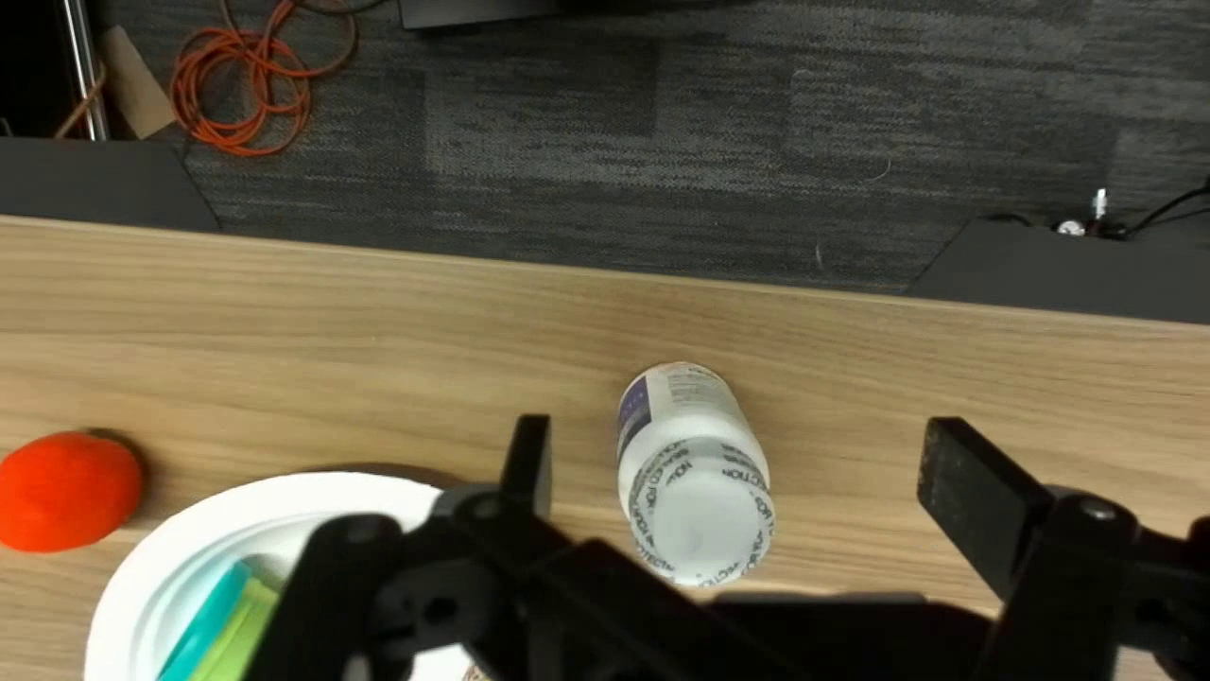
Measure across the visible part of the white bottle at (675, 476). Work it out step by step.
True size ≈ 4.4 cm
Opposite edges: (617, 485), (766, 464)
Size in the image = √((766 − 617)² + (485 − 464)²) = 150 px
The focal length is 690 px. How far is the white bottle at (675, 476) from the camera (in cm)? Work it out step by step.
Depth = focal length × true size ÷ size in the image = 690 × 4.4 ÷ 150 = 20.2 cm
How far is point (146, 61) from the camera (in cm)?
134.0
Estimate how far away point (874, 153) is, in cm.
137.0
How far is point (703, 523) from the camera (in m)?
0.189
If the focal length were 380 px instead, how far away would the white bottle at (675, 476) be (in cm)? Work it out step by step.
Depth = focal length × true size ÷ size in the image = 380 × 4.4 ÷ 150 = 11.1 cm
